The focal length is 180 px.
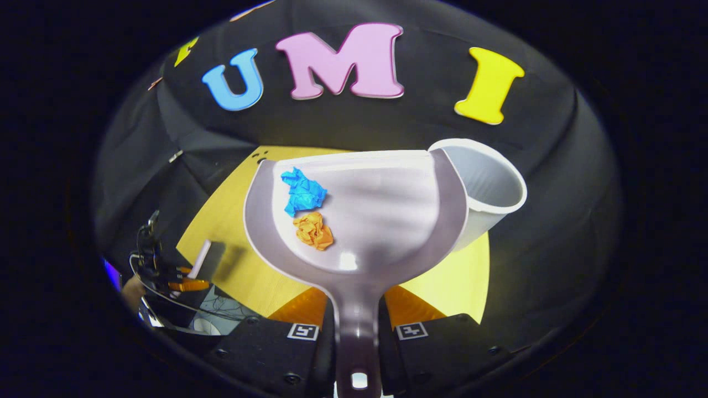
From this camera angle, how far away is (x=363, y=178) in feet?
0.568

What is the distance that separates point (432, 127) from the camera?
0.450 m

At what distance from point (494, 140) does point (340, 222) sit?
55.6 centimetres

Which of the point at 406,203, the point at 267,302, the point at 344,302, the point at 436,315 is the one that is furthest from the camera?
the point at 267,302

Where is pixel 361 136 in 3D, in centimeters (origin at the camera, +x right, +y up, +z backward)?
(2.2, 26.1, -56.7)

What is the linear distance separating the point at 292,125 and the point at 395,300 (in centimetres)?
67.4

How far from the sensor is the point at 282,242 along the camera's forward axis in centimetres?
15.2

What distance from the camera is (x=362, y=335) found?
0.073 m

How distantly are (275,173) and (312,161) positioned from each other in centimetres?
4.4

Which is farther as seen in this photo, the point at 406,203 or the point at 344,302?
the point at 406,203

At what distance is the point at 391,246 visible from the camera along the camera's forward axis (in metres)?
0.150

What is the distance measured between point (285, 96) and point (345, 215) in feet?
1.739

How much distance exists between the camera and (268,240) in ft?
0.452

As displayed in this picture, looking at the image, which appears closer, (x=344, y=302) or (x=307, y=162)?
(x=344, y=302)

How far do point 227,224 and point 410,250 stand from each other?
0.613 m

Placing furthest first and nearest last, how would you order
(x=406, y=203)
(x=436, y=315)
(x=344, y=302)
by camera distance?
(x=406, y=203) → (x=344, y=302) → (x=436, y=315)

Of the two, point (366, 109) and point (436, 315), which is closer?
point (436, 315)

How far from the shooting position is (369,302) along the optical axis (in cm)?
9.9

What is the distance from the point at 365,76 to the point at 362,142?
0.287 metres

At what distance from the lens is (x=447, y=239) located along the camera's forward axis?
0.406ft

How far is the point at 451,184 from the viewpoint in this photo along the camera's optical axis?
0.479 feet

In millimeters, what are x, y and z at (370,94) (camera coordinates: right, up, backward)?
(41, 335, -396)

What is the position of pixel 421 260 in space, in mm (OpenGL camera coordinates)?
(53, -51, -127)
